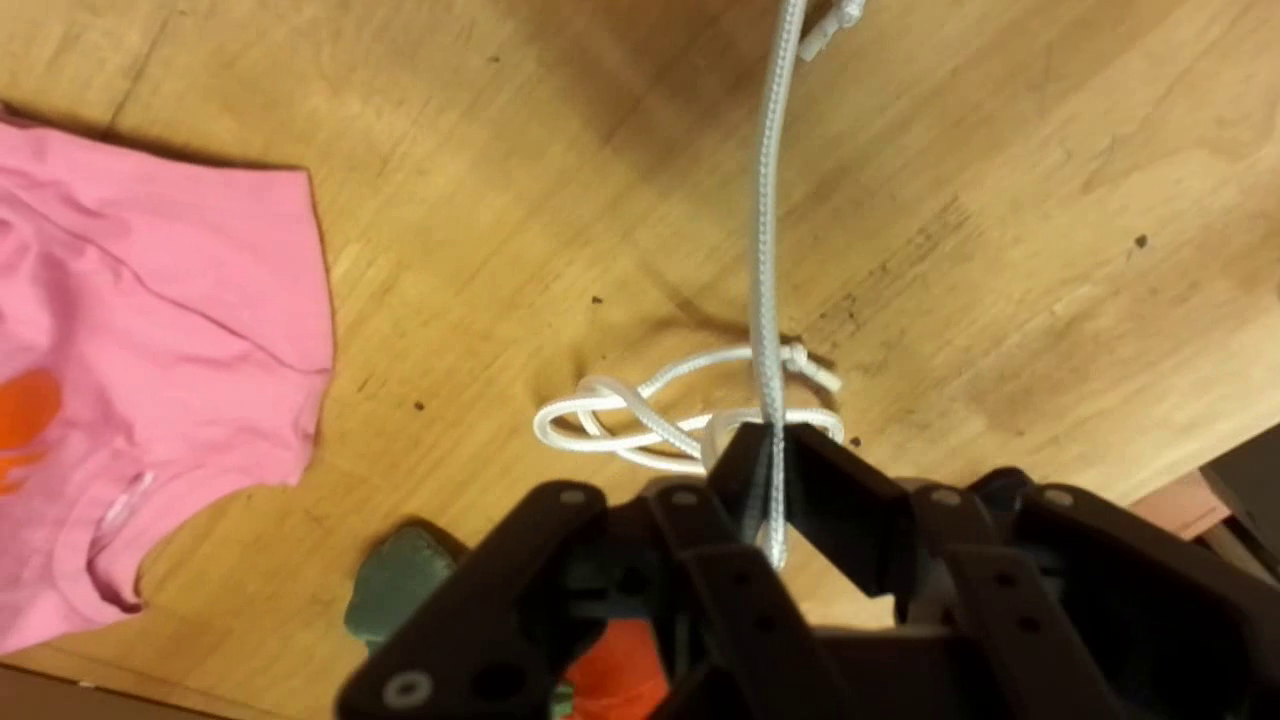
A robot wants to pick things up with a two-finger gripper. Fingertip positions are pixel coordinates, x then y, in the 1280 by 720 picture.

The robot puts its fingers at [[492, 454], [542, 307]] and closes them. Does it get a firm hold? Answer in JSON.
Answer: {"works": false, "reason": "misses"}

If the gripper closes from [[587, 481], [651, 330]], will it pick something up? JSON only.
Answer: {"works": true}

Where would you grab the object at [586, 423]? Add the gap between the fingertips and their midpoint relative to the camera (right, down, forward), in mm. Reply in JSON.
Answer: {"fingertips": [[596, 468], [640, 348]], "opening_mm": 70, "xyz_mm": [-11, 21, 317]}

